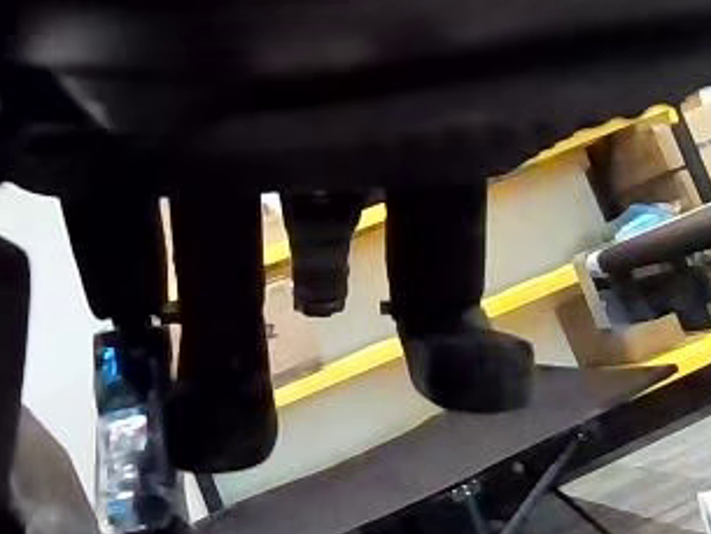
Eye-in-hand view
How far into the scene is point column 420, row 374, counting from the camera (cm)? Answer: ~12.0 centimetres.
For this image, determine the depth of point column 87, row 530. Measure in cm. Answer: ~7.0 centimetres.
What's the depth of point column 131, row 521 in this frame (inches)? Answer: ~3.1 inches.
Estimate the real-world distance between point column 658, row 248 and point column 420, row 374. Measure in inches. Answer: ~57.9 inches.
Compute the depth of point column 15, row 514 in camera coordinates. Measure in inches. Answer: ~2.4 inches.
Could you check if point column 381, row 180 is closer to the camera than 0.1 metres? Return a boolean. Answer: True
